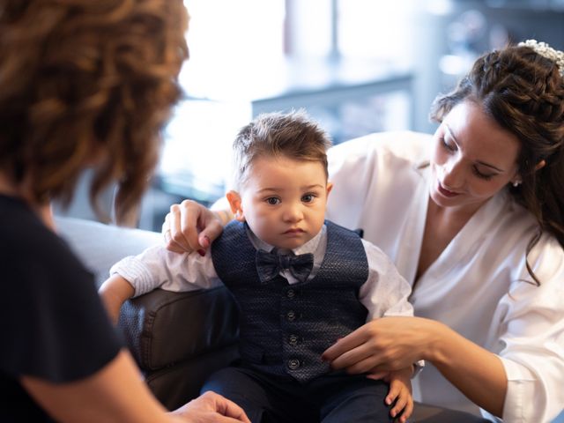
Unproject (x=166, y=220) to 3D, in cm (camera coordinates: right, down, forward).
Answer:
(-23, 2, 159)

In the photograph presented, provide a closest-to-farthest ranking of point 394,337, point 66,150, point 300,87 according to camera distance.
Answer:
point 66,150, point 394,337, point 300,87

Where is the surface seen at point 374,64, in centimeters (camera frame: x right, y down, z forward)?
(50, -79, 423)

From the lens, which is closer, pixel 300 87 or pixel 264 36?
pixel 300 87

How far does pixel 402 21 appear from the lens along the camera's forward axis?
4777 millimetres

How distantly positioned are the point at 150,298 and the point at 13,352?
66 centimetres

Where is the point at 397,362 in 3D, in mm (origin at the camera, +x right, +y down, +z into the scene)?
(203, 266, 1381)

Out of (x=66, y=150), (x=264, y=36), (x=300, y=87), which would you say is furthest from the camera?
(x=264, y=36)

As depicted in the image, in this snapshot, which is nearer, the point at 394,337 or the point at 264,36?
the point at 394,337

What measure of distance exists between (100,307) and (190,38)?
3079mm

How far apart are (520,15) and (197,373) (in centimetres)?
358

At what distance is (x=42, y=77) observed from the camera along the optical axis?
2.60 feet

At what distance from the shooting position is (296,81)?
3500 millimetres

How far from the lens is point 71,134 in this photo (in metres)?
0.80

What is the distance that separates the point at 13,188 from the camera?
0.83 meters

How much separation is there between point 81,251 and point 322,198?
2.21ft

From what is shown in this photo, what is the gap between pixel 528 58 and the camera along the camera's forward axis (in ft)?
4.91

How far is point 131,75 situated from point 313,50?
4.02 meters

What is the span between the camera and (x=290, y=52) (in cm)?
471

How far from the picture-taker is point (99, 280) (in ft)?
5.45

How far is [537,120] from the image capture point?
1.45m

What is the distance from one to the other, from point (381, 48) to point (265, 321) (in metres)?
3.72

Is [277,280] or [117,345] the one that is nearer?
[117,345]
